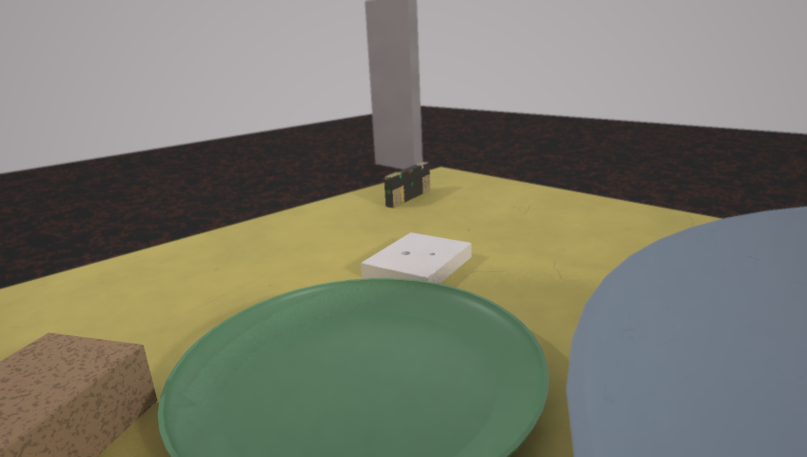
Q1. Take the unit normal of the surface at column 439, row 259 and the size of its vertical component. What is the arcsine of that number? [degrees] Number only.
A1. 90

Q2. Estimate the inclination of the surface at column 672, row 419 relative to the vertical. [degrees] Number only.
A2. 39

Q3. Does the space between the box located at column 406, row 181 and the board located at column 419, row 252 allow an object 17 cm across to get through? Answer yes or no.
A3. no

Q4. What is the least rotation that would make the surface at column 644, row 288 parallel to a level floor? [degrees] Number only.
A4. 71

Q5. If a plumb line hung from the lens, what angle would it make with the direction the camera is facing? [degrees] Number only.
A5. 70

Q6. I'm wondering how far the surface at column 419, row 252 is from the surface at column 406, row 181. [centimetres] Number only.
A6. 15

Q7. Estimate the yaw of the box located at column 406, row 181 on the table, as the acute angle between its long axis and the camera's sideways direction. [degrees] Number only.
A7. 56

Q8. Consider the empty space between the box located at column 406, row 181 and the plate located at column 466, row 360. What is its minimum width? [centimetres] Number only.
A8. 17

